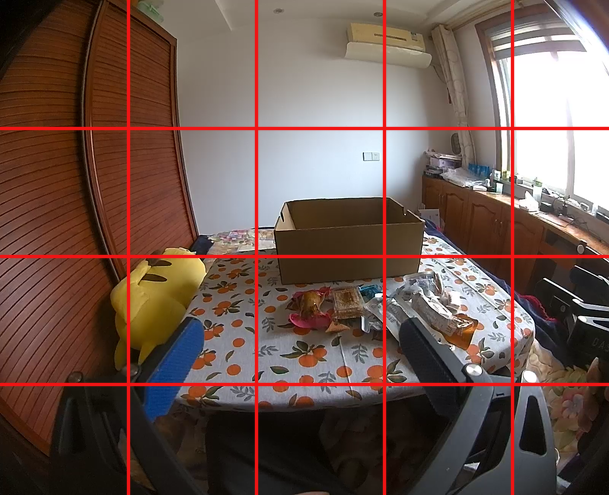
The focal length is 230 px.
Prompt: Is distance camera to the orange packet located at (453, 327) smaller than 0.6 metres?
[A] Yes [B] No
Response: A

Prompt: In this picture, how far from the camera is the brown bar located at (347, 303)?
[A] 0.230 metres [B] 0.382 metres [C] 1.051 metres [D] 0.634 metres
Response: B

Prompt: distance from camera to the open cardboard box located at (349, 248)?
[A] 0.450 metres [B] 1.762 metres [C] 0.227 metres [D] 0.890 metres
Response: A

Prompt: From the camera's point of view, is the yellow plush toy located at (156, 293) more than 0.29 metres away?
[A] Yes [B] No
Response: A

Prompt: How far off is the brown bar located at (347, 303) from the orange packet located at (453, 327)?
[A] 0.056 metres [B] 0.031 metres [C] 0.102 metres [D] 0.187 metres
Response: D

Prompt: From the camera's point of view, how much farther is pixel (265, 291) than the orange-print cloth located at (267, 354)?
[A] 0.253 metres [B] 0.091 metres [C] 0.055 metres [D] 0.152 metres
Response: D

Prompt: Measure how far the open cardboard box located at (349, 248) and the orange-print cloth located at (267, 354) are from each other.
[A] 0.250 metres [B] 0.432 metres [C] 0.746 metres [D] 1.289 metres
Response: A

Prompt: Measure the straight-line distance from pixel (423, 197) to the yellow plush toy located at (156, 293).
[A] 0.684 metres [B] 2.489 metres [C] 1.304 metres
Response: B

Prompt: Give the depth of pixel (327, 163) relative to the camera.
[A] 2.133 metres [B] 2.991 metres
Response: A

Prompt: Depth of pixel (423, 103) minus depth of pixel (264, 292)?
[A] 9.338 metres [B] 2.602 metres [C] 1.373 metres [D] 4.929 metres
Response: C

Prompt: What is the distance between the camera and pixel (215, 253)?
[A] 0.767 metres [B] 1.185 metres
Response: B

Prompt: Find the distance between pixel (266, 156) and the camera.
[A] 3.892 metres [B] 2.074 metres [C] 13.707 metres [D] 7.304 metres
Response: B

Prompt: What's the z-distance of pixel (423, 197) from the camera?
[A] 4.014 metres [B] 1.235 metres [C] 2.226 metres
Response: C

